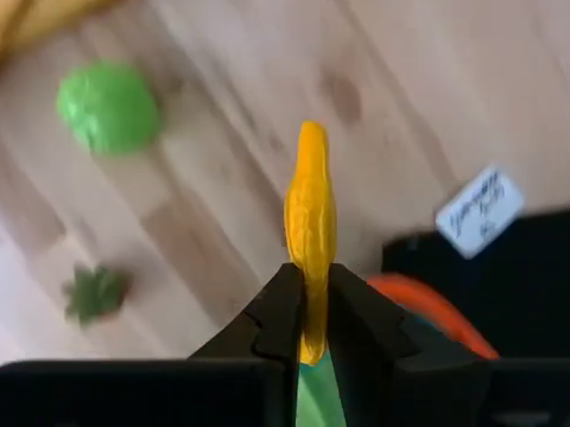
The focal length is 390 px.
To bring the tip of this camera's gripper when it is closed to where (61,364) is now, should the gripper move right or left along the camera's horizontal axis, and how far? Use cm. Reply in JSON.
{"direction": "left", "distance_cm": 3.0}

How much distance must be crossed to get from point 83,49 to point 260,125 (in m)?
0.115

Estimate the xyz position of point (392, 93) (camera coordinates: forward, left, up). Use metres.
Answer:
(0.229, -0.064, 0.072)

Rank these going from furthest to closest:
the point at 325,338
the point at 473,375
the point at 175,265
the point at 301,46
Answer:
the point at 175,265 → the point at 301,46 → the point at 325,338 → the point at 473,375

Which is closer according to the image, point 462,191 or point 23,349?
point 462,191

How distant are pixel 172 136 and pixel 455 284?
0.662 feet

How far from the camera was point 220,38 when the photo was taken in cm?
22.5

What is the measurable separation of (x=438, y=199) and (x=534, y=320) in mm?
99

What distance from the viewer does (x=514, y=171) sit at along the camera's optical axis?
0.774 ft

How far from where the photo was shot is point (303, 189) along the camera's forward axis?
10.5cm

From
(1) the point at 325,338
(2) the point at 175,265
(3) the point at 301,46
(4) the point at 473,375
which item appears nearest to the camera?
(4) the point at 473,375

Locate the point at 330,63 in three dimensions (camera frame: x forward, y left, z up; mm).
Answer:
(226, -27, 88)

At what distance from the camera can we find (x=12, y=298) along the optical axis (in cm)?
26.9

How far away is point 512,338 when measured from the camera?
247 millimetres

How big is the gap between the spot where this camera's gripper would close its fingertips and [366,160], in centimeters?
14.5

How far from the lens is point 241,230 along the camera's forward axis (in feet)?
0.823

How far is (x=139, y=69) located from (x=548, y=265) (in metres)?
0.278

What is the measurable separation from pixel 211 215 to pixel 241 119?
64 mm

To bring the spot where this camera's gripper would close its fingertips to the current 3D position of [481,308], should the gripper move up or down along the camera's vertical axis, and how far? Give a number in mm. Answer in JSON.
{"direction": "down", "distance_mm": 42}

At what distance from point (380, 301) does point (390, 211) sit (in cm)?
17.2

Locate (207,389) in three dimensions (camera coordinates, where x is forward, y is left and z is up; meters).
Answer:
(0.035, 0.007, -0.016)

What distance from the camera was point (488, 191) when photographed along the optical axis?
0.236 metres

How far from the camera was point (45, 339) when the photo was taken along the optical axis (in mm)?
275

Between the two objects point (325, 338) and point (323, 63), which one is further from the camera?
point (323, 63)

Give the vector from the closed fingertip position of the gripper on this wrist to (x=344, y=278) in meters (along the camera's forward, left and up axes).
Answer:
(-0.015, -0.005, 0.004)

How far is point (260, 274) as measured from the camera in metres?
0.257
